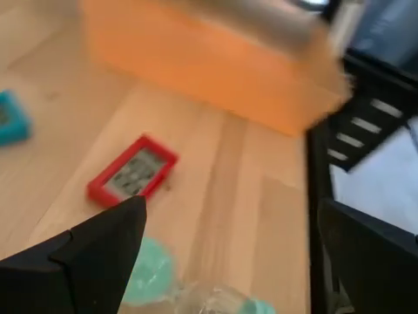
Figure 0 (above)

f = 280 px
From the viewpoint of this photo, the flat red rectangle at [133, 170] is 199 mm away.
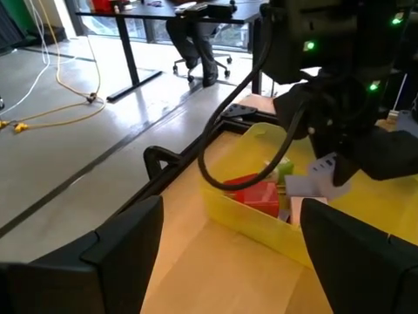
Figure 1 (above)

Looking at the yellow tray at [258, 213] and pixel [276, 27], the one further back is the yellow tray at [258, 213].
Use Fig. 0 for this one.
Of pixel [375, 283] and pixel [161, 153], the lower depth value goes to pixel [375, 283].
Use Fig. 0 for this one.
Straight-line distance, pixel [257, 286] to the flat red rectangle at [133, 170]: 118 mm.
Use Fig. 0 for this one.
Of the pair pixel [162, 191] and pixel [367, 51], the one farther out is pixel [367, 51].
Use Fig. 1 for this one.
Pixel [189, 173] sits 496 mm from the camera.
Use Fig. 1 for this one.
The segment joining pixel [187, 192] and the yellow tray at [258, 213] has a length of 155 mm.
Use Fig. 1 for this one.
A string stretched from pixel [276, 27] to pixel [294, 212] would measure 211 mm.
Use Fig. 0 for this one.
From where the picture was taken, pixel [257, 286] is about 194 mm away.
